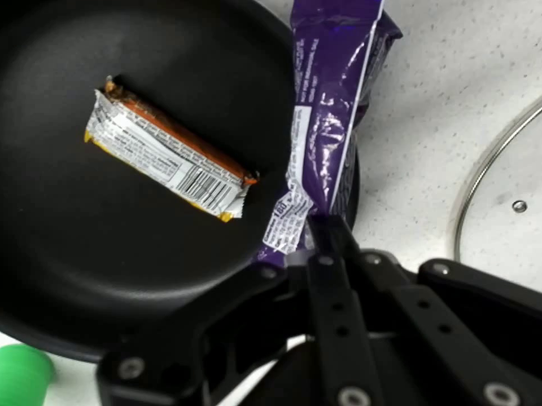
Guess how far the point at x=334, y=118 is from the lens.
about 0.152 m
Check if the purple bar at x=332, y=107 is closer to camera than the black frying pan at x=27, y=243. (Y/N)
Y
What's the camera's distance to the point at x=365, y=52?
about 0.145 m
Estimate how far the black frying pan at x=27, y=243 lies from the point at x=390, y=213 in the physical scene.
about 0.288 m
Find the distance between the point at x=197, y=177 and the camera.
about 0.273 m
